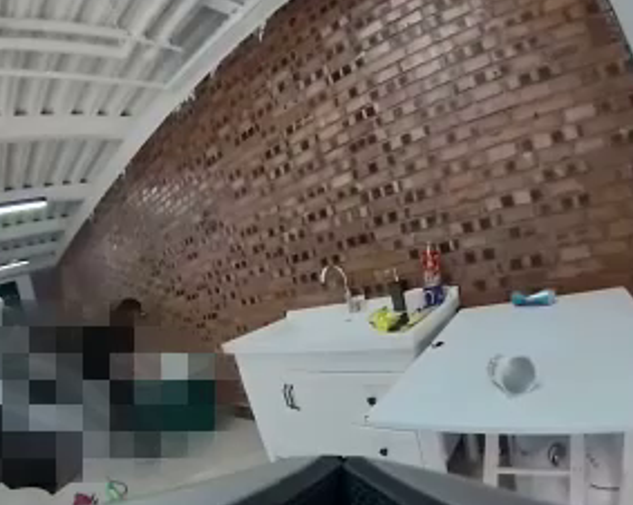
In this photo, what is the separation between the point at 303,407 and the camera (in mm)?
1332

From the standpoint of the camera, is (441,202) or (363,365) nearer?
(363,365)

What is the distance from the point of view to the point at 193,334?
2.706 m

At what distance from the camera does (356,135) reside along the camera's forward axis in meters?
1.518

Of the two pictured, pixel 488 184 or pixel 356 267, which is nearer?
pixel 488 184

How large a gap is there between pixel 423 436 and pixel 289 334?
717 mm

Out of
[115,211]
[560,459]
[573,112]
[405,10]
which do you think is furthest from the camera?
[115,211]

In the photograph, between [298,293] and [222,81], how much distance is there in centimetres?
143.2

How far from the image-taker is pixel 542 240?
1.084 metres

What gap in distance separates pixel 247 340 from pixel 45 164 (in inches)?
138.52

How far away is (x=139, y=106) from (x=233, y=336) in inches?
92.16

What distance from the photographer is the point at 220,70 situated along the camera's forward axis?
2064 mm

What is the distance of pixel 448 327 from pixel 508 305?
25.9 cm

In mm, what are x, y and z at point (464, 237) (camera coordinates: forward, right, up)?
(1273, 584, 65)

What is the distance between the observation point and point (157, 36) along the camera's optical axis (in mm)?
1847

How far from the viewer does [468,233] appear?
4.137 feet

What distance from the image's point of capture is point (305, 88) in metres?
1.664

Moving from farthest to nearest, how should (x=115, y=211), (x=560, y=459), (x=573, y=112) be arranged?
1. (x=115, y=211)
2. (x=573, y=112)
3. (x=560, y=459)

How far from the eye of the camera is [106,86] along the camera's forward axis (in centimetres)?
252.0

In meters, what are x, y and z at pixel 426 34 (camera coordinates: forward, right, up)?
(1.246, 0.432, 0.910)

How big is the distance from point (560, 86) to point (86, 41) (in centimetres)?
262.2

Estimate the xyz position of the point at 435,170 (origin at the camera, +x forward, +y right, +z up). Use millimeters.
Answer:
(1313, 474, 337)

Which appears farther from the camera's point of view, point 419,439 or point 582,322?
point 419,439
